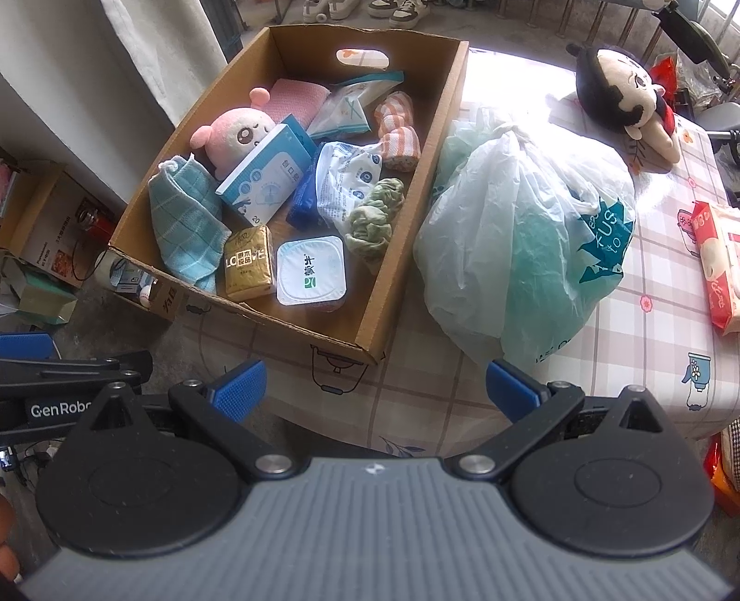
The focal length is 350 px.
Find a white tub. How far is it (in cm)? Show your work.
Position in the image: (311, 271)
Endpoints: (276, 274), (344, 267)
Apparent span = sqrt((344 - 276)^2 + (274 - 267)^2) = 68 px
Actual span ≈ 6.4 cm
Depth = focal length * actual span / apparent span = 350 * 6.4 / 68 = 32.9 cm
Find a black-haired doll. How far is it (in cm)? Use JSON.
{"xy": [624, 101], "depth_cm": 33.1}
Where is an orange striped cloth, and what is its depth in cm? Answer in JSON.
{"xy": [397, 134], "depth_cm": 38.0}
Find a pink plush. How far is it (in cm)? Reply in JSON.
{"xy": [238, 134], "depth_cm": 34.5}
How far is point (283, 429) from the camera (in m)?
0.718
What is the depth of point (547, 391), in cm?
10.2
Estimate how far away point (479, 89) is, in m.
0.454
